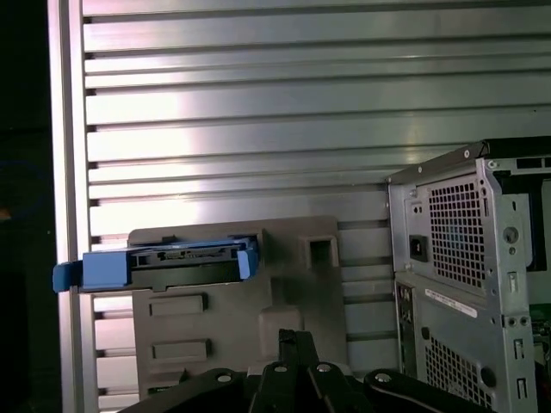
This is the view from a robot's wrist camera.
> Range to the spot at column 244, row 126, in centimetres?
roughly 36.6 cm
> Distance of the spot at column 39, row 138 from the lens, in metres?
roughly 1.140 m
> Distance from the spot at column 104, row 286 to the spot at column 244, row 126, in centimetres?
roughly 22.6 cm
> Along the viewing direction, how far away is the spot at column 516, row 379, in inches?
roughly 7.5 in
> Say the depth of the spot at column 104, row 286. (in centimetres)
roughly 19.8 cm
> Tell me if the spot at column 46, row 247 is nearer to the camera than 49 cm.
no
